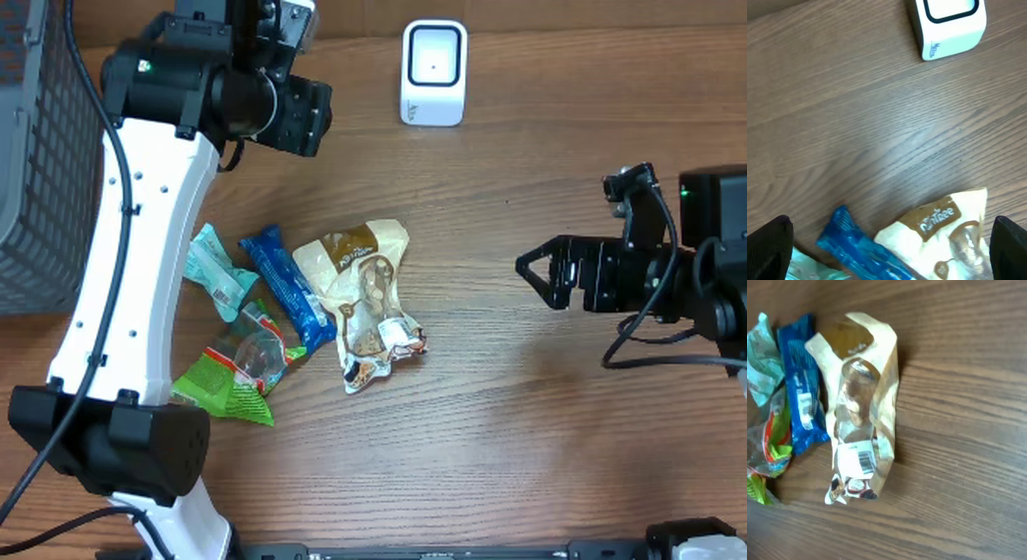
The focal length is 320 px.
the blue bar near (800, 384) distance to camera: 0.405 m
the surface at (916, 445) z-depth: 0.343 m
the surface at (760, 453) camera depth: 0.420 m
